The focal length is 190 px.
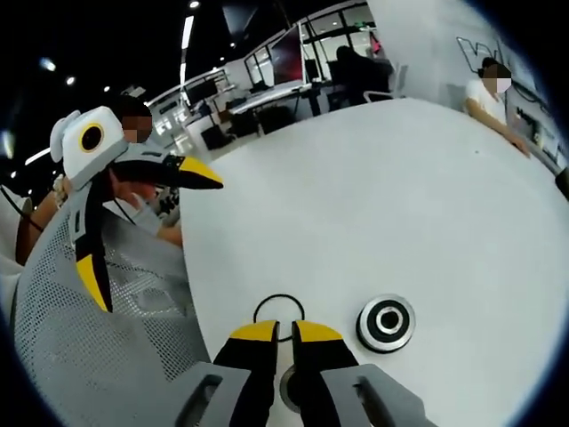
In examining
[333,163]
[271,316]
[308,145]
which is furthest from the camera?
[308,145]

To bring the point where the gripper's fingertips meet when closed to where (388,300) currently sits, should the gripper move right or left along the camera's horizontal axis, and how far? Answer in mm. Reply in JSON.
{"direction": "right", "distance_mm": 67}

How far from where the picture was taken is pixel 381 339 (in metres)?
0.09

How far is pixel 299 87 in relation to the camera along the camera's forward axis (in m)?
0.44

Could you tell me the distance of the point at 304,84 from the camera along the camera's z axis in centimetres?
43.3

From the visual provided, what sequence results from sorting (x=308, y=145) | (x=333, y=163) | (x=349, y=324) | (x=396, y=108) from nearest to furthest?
(x=349, y=324), (x=333, y=163), (x=308, y=145), (x=396, y=108)

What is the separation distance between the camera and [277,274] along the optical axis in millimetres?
172

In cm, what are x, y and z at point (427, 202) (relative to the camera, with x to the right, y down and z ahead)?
(16.6, -2.9, 17.6)

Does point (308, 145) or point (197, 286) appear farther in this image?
point (308, 145)

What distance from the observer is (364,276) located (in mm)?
146

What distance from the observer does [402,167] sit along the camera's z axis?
23.0 cm

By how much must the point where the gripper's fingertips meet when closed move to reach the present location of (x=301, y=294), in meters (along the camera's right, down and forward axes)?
(0.009, -0.004, 0.026)

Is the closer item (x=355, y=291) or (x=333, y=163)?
(x=355, y=291)

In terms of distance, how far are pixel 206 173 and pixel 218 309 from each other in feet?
0.43

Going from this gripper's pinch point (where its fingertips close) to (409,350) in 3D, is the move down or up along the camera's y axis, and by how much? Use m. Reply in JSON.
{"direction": "down", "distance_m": 0.028}

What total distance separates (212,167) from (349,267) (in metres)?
0.40

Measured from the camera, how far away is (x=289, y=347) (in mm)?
122

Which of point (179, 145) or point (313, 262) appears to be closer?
point (313, 262)

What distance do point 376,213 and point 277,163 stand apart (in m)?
0.21

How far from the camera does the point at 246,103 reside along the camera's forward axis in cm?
49.9

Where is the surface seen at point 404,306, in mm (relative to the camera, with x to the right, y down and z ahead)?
(80, 54, 102)

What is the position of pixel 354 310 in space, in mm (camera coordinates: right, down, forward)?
(52, 65, 129)

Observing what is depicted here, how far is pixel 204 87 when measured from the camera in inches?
79.30

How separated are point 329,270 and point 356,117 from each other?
46.0 cm

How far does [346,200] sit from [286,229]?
7.8 centimetres

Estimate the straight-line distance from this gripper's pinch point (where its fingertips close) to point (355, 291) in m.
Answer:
0.05

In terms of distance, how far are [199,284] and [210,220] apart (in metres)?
0.11
